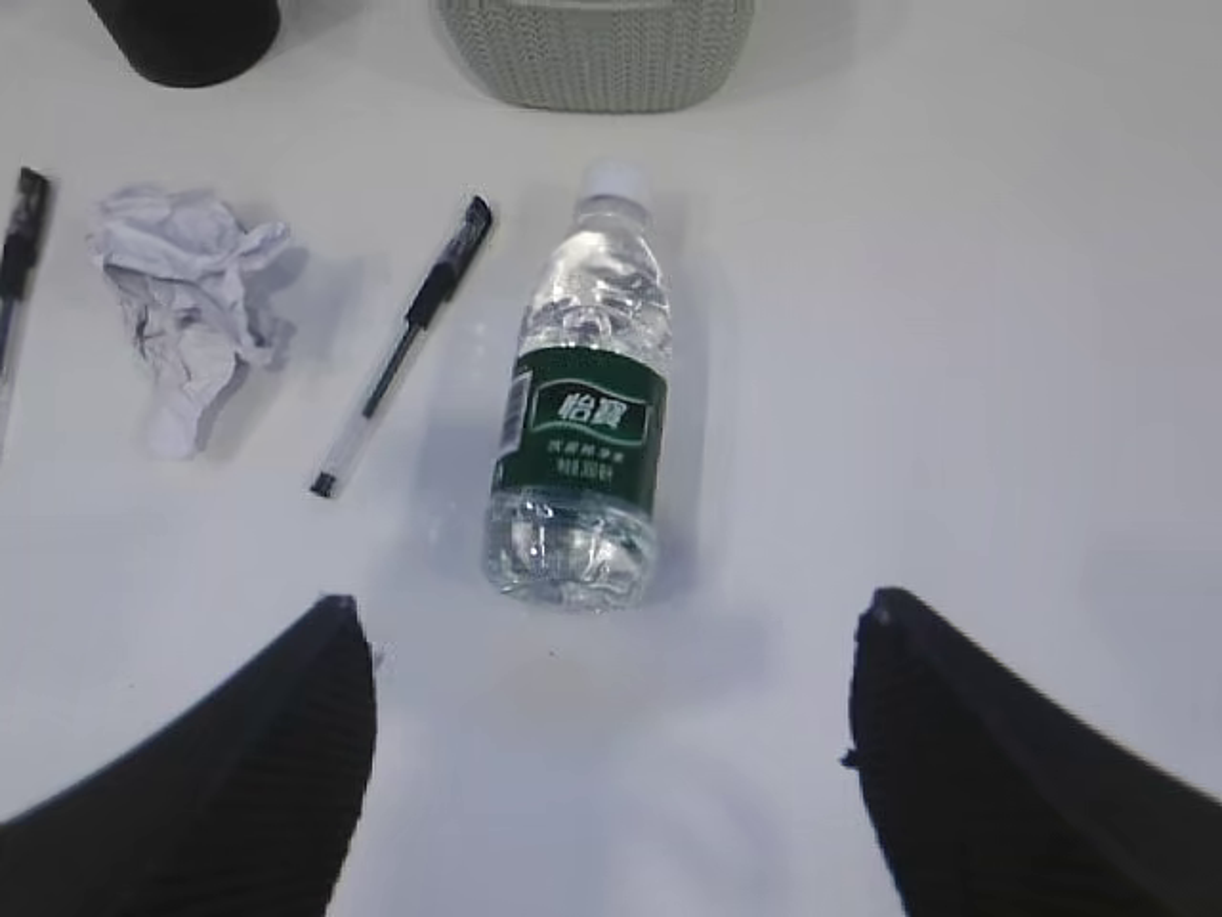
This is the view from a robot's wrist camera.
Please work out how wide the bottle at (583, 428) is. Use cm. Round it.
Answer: 6 centimeters
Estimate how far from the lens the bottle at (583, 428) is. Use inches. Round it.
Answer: 13 inches
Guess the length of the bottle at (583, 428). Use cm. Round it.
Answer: 17 centimeters
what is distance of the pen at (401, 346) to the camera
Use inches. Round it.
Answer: 16 inches
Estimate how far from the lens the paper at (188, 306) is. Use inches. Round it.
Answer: 14 inches
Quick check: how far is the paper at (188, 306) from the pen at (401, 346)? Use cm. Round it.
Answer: 8 centimeters
